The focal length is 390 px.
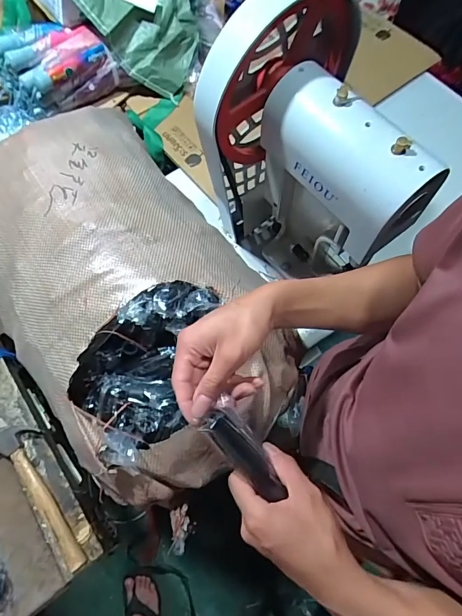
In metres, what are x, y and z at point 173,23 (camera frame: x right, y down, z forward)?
(-0.132, -0.647, 0.884)

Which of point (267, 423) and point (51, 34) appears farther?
point (51, 34)

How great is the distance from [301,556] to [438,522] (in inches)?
4.47

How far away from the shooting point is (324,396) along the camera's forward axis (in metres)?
0.51

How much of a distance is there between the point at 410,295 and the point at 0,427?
0.66 meters

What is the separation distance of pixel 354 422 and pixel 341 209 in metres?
0.28

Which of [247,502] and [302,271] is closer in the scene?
[247,502]

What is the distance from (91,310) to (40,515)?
1.075 feet

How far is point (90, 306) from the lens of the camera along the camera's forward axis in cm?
55.5

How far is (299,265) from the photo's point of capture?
786 mm

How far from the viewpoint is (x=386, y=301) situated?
46.3 cm

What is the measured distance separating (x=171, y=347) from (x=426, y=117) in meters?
0.95

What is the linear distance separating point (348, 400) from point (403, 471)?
4.68 inches

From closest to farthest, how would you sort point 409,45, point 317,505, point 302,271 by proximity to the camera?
point 317,505
point 302,271
point 409,45

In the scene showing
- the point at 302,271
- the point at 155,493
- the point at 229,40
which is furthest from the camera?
the point at 302,271

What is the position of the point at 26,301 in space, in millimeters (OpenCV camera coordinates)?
(-311, -10, 571)

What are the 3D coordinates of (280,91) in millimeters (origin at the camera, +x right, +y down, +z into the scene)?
(65, -289, 524)

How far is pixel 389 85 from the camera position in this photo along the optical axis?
1132 mm

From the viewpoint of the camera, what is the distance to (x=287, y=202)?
2.378 feet

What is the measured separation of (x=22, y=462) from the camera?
59.0 cm

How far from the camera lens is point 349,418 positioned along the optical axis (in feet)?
1.43

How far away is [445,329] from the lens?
0.30 m

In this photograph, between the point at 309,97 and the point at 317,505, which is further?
the point at 309,97
